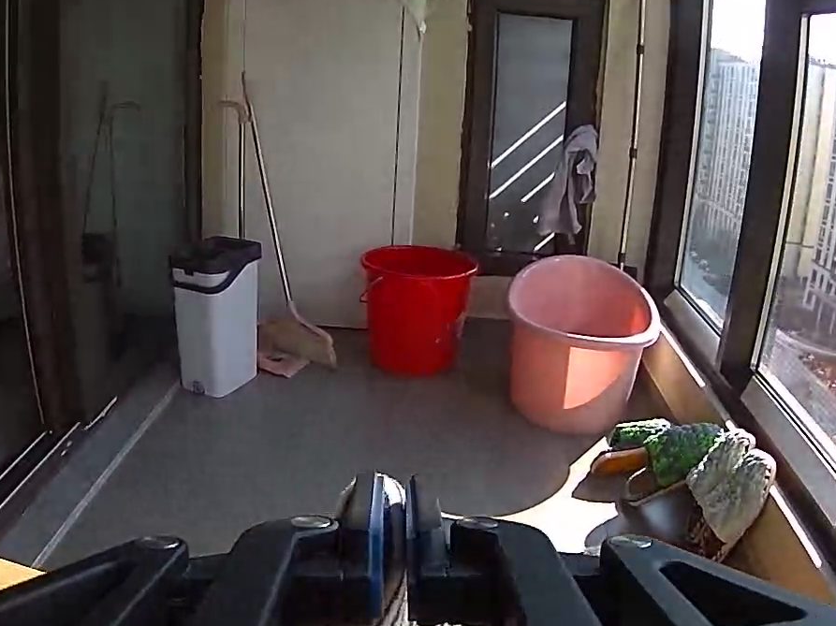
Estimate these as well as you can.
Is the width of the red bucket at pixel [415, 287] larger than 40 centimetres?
no

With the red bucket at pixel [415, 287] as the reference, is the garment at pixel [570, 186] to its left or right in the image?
right

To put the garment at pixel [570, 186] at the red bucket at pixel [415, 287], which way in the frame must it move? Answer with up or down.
down

